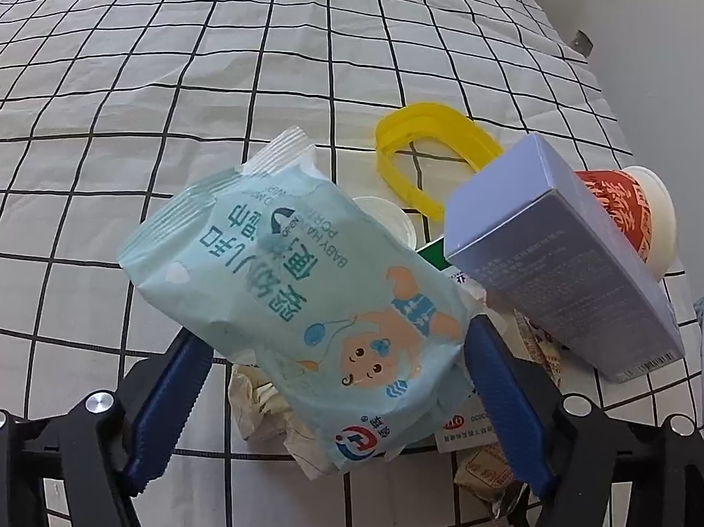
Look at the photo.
Operator: quick depth q: does the light blue wipes pack need to go farther from the cam or closer to the cam to get to the paper cup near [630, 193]?
(A) farther
(B) closer
Robot: A
Operator: If the robot picked up the yellow lid and carried it over to the light blue wipes pack, would it move up or down in the image?
(A) down
(B) up
Robot: A
Operator: Is the light blue wipes pack to the right of the paper cup or to the left of it, in the image?
(A) right
(B) left
Robot: B
Operator: Destination is the yellow lid. Moving the light blue wipes pack there: closer to the camera or farther from the camera?
(A) closer
(B) farther
Robot: B
Operator: Versus the yellow lid, is the light blue wipes pack further right or further left in the image?
(A) left
(B) right
Robot: A
Operator: width of the light blue wipes pack more than 25 mm?
(A) No
(B) Yes
Robot: B
